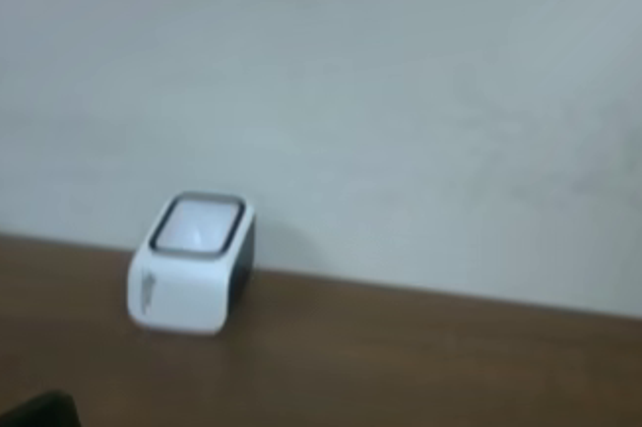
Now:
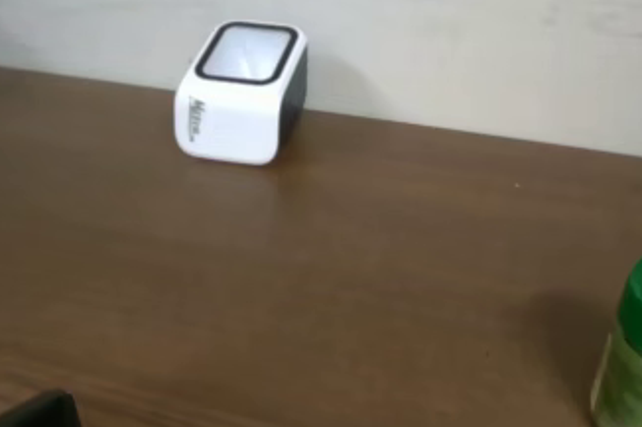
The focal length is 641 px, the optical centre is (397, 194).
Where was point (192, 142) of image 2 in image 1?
[143, 313]
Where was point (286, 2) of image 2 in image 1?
[234, 172]
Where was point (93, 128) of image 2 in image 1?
[47, 297]
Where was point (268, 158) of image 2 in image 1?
[218, 328]
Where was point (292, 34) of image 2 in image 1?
[241, 205]
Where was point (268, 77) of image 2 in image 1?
[219, 249]
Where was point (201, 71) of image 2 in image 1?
[155, 244]
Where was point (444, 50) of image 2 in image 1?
[382, 214]
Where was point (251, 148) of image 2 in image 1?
[201, 319]
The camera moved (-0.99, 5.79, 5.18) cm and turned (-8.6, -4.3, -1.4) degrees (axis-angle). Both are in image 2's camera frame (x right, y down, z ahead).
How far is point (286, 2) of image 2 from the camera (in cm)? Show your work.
Match in image 1: (234, 172)
Lens distortion: small
Without the rotation = (234, 172) rotated by (8.6, 4.3, 1.4) degrees = (284, 72)
Shift in y = 72 - 2 = 70 px
Pixels from centre = 72 - 194 = -122 px
Depth = (focal length * move down - pixels from centre * move ahead) / shift = (641 * 5.79 - (-122) * 5.18) / 70 = (3711.39 - (-631.96)) / 70 = 4343.35 / 70 = 62.0 cm
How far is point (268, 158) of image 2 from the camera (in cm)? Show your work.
Match in image 1: (218, 328)
Lens distortion: small
Without the rotation = (218, 328) rotated by (8.6, 4.3, 1.4) degrees = (270, 225)
Shift in y = 225 - 158 = 67 px
Pixels from centre = 225 - 194 = 31 px
Depth = (focal length * move down - pixels from centre * move ahead) / shift = (641 * 5.79 - 31 * 5.18) / 67 = (3711.39 - 160.58) / 67 = 3550.81 / 67 = 53.0 cm
